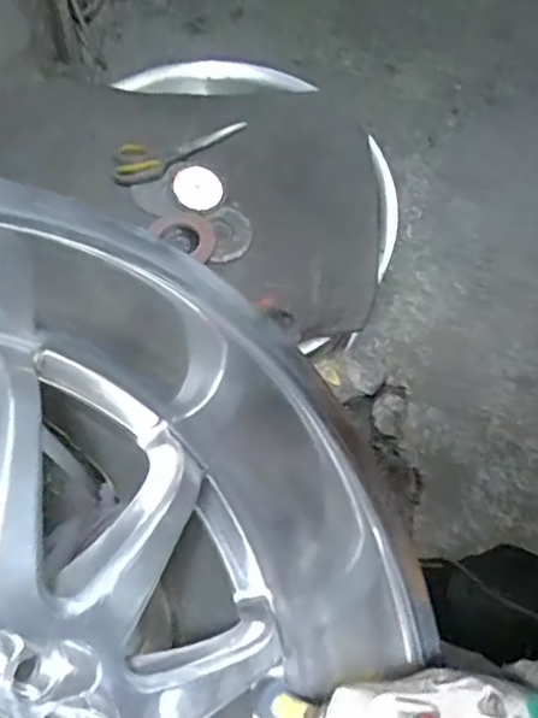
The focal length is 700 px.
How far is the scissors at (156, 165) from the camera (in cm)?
97.1
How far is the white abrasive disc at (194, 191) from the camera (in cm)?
96.0
